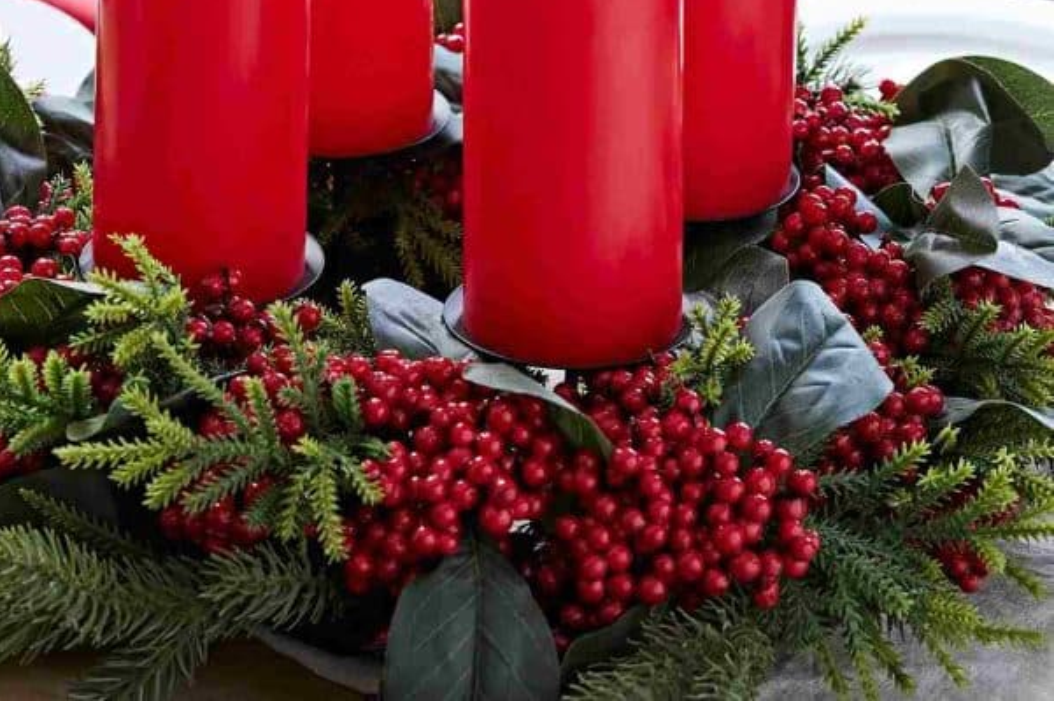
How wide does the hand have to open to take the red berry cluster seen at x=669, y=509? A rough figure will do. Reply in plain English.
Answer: Just about 76 mm.
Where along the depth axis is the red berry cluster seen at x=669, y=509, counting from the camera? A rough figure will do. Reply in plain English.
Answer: 1039 mm.
